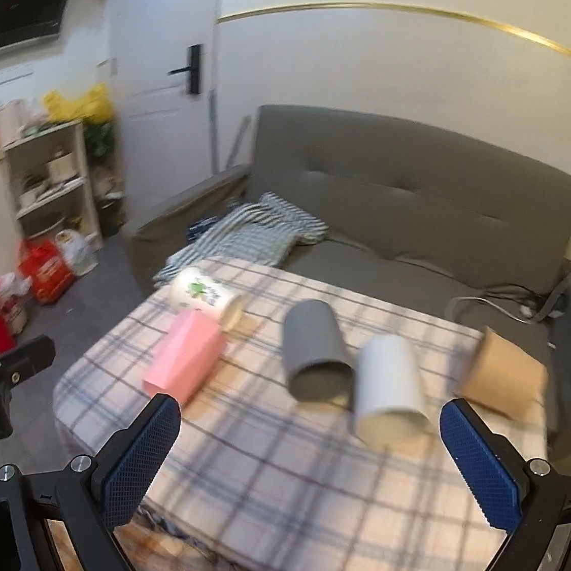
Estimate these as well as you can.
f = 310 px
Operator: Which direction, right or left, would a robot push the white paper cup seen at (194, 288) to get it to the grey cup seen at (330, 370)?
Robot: right
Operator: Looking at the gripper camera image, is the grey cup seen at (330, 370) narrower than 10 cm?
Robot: yes
